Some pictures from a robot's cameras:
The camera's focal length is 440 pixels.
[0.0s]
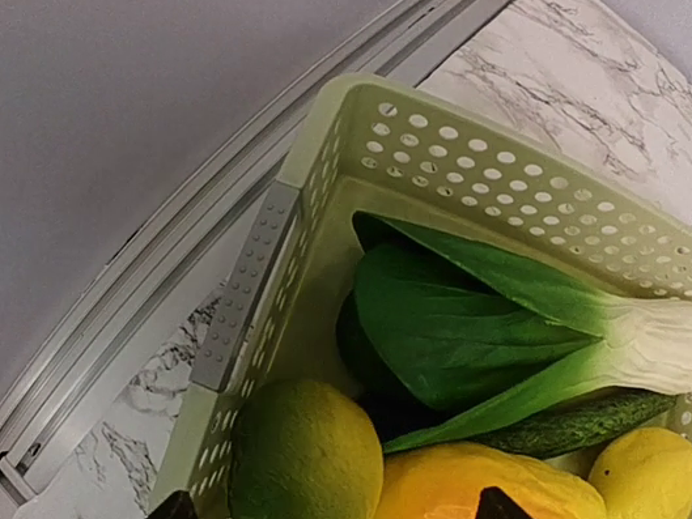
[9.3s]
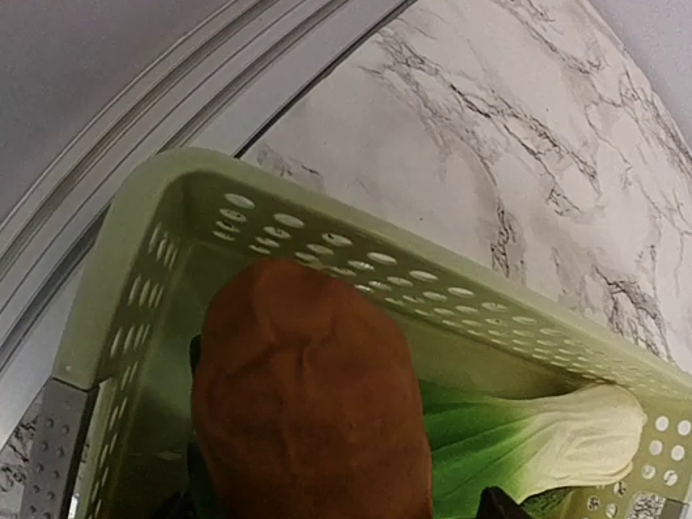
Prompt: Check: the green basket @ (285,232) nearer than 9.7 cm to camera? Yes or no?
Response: No.

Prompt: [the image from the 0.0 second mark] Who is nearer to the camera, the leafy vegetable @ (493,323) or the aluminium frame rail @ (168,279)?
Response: It's the leafy vegetable.

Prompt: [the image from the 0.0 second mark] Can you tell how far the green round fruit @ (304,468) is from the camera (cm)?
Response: Depth: 13.9 cm.

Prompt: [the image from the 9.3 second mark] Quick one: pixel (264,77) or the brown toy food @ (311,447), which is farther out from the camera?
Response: Pixel (264,77).

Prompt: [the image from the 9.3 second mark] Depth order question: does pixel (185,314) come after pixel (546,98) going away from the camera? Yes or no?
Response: No.

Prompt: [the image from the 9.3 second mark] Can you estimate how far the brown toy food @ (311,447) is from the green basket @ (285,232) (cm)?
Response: Best guess: 6.8 cm.

